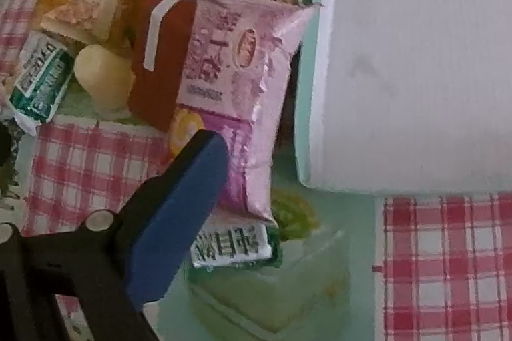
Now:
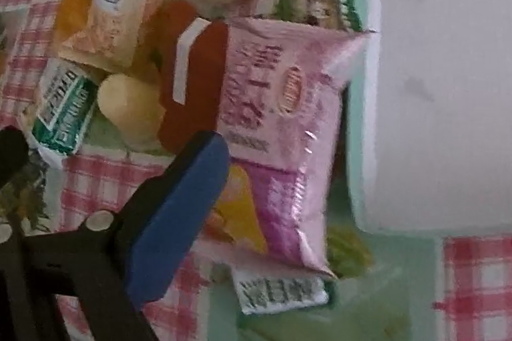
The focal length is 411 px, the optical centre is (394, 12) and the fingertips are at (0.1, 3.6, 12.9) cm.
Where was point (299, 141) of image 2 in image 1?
[250, 92]
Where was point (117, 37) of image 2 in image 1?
[97, 10]
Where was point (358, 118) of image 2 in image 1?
[308, 87]
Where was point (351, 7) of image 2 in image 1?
out of view
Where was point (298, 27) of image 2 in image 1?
[257, 0]
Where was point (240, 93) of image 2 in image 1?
[202, 52]
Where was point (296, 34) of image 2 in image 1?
[255, 5]
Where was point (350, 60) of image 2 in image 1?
[300, 28]
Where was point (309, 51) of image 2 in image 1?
[264, 18]
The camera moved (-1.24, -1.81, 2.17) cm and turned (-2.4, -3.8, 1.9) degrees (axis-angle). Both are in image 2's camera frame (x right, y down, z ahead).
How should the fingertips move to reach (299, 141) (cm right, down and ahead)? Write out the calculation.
Same point in image 1: (250, 92)
Lens distortion: small
Without the rotation = (250, 92) rotated by (2.4, 3.8, -1.9) degrees = (283, 77)
Parallax in y = 77 − 141 = -64 px
Pixels from centre = 77 − 12 = 65 px
Depth = (focal length × move down − pixels from centre × move ahead) / parallax = (411 × (-1.81) − 65 × 2.17) / (-64) = (-743.91 − 141.05) / (-64) = -884.96 / (-64) = 13.8 cm
Right of the camera ≈ -3.4 cm
Down from the camera ≈ 4.6 cm
Offset = (right, down, depth) − fingertips = (-3.4, 4.6, 13.8) − (0.1, 3.6, 12.9) = (-3.5, 1.0, 0.9) cm
Would closing now pinch that exact spot? maybe
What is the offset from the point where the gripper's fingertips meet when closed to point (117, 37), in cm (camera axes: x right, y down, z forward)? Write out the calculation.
Same point in image 1: (97, 10)
Lens distortion: too large to triangulate
Depth ≈ 18.3 cm
Right of the camera ≈ -14.8 cm
Down from the camera ≈ 1.3 cm
Offset = (right, down, depth) − fingertips = (-14.8, 1.3, 18.3) − (0.1, 3.6, 12.9) = (-14.9, -2.3, 5.4) cm
Would closing now pinch that exact spot? no
